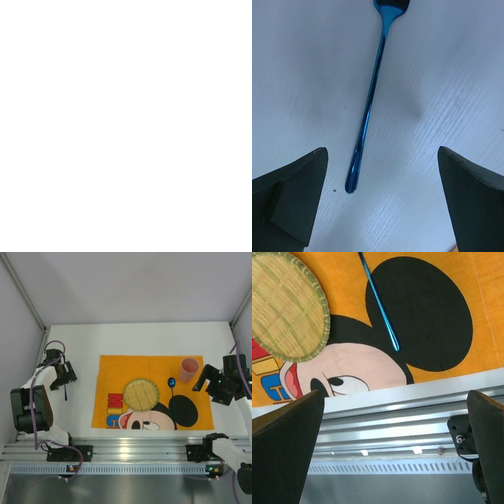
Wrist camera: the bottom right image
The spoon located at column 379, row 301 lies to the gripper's left.
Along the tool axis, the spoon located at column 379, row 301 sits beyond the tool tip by 19 centimeters.
